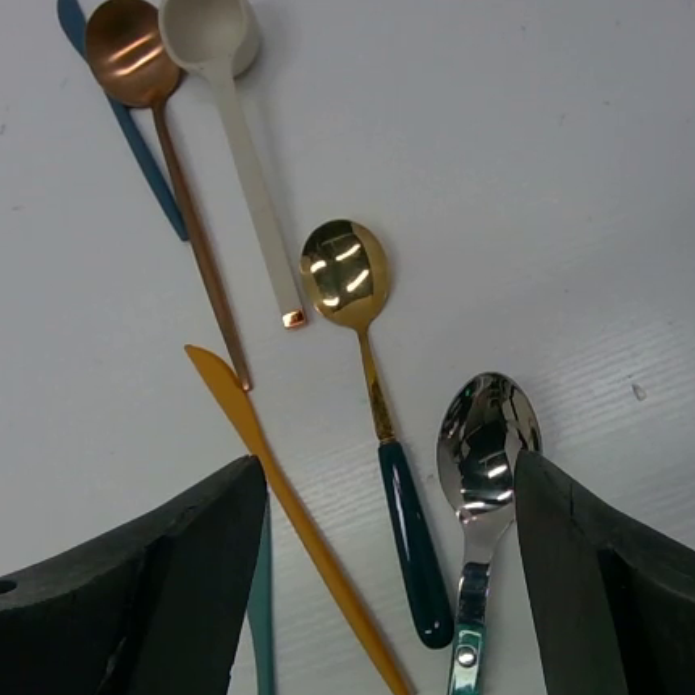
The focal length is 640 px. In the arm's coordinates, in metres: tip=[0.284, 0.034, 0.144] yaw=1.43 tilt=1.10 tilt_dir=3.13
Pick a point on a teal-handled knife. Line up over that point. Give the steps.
Teal-handled knife: pixel (71, 18)
Going straight down, the gripper lands at: (460, 491)
Error right in the picture ≈ -0.213 m
Error up in the picture ≈ 0.265 m
Picture right, in the arm's axes = (cos(yaw), sin(yaw)) = (cos(1.43), sin(1.43)) = (0.140, 0.990)
Picture up, in the arm's axes = (-sin(yaw), cos(yaw)) = (-0.990, 0.140)
Move = error right * picture right + error up * picture up = -0.213 * (0.140, 0.990) + 0.265 * (-0.990, 0.140) = (-0.292, -0.174) m
New position = tip + move = (0.284, 0.034) + (-0.292, -0.174) = (-0.008, -0.140) m
Length of the move = sqrt((-0.292)^2 + (-0.174)^2) = 0.340 m
Already lined up (within 0.02 m)? 0.340 >= 0.02, so no
